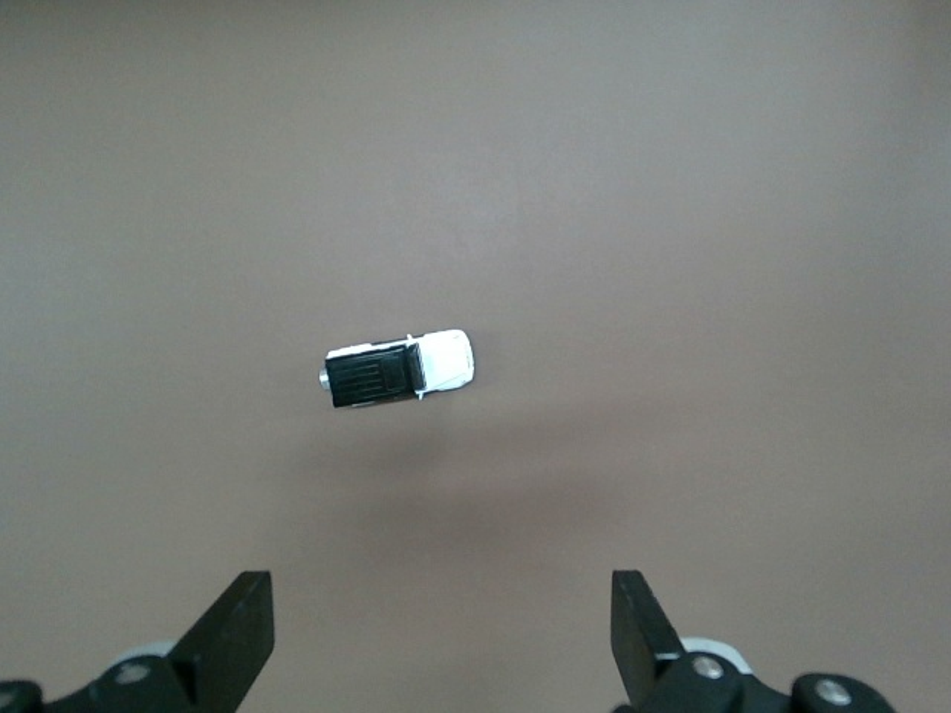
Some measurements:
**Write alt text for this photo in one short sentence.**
A small white and black toy car sits on a plain surface in front of a gripper.

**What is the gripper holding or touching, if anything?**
Nothing, it's open and empty

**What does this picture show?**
It shows a toy vehicle with a white hood and a black roof on a bare greyish-brown surface, with two dark gripper fingers at the bottom edge.

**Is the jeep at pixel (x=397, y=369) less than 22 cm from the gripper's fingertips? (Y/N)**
N

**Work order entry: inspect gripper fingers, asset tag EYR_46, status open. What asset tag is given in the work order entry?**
EYR_46

